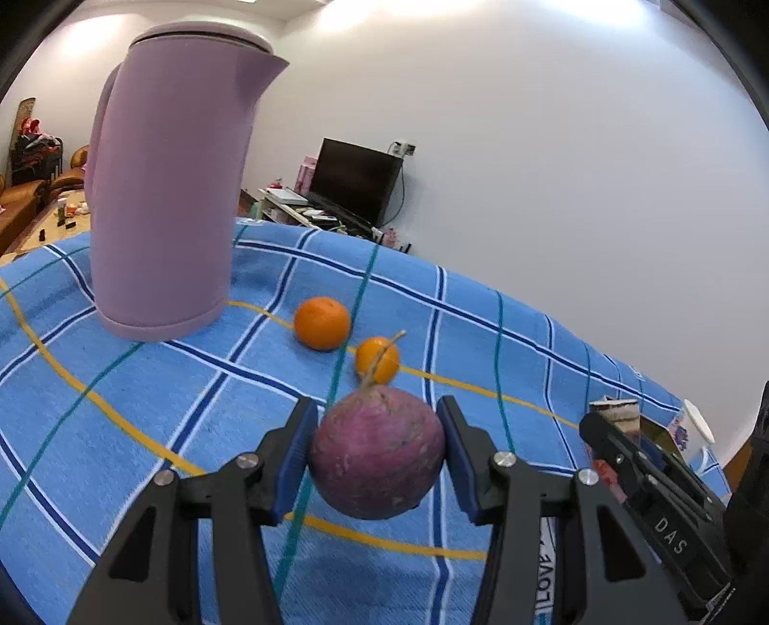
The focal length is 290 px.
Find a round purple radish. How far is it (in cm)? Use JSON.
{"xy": [378, 450], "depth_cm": 8.2}
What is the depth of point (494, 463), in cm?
7.4
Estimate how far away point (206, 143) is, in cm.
13.4
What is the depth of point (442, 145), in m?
1.389
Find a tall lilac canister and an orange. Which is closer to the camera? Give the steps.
Tall lilac canister: pixel (161, 179), depth ≈ 12.7 cm
Orange: pixel (321, 319), depth ≈ 23.2 cm
Compare the depths: 12.7 < 23.2
Closer: tall lilac canister
